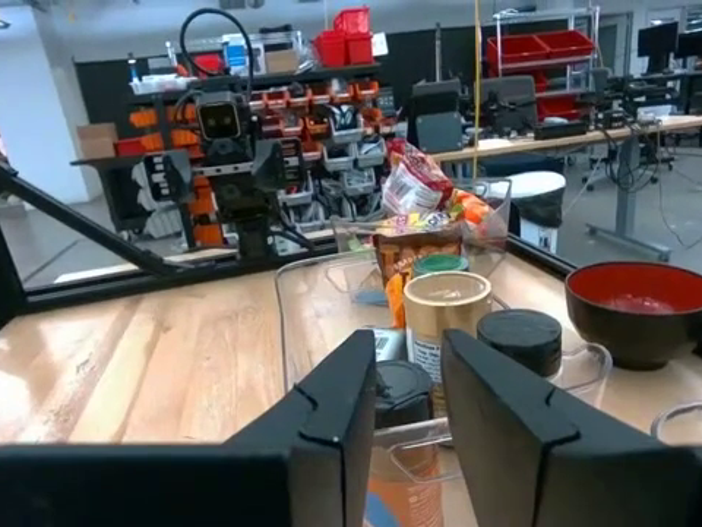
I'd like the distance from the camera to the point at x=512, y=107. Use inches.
Approximately 105.0 inches
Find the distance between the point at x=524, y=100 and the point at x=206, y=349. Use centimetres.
Approximately 274.8 centimetres
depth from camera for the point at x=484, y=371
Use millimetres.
Approximately 79 millimetres
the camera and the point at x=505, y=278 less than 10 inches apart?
No
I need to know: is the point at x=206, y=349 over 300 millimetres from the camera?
Yes
